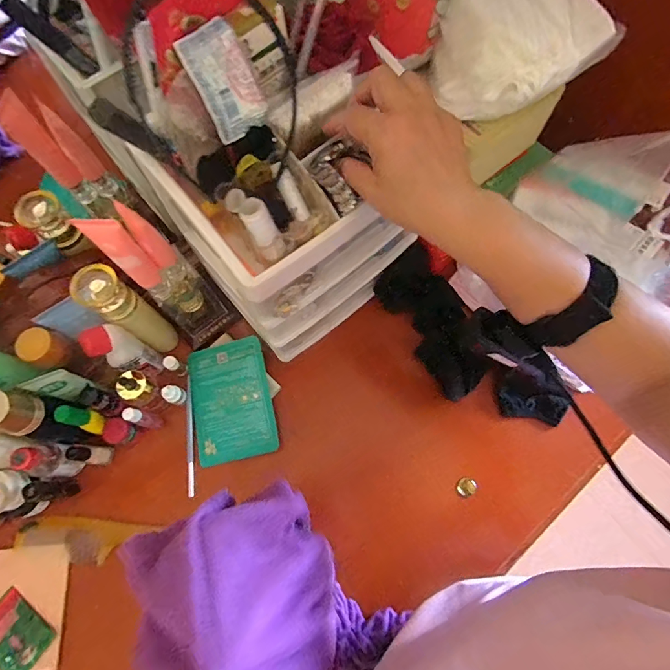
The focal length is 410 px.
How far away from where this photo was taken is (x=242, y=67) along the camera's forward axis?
12.26 inches

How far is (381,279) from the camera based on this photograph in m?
0.547

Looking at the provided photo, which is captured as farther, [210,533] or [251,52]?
[251,52]

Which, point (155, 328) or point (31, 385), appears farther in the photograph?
point (155, 328)

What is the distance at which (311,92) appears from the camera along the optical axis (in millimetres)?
327

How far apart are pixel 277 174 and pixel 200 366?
0.937 feet

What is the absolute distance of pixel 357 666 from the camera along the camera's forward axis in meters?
0.407

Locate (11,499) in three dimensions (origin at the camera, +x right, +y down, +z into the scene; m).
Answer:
(-0.345, 0.176, 0.438)

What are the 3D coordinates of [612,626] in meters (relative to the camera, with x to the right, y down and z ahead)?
(0.134, 0.141, 0.198)

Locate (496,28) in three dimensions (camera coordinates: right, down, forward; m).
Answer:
(0.142, -0.269, 0.361)

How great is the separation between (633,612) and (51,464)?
0.524 metres

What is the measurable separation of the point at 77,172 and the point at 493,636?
0.544 metres

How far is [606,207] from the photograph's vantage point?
0.458m

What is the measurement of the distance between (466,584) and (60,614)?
0.440m

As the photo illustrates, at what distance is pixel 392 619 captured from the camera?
43.7cm

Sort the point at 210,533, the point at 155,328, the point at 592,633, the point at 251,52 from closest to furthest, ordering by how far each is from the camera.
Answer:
the point at 592,633 < the point at 210,533 < the point at 251,52 < the point at 155,328

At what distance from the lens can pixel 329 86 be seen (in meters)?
0.332

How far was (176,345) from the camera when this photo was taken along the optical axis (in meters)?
0.554

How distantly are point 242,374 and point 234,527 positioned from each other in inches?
10.30

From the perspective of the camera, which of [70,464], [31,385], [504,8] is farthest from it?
[70,464]

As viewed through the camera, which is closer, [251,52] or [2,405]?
[251,52]

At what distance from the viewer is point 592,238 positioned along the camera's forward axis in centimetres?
46.7

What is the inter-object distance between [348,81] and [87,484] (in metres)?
0.530
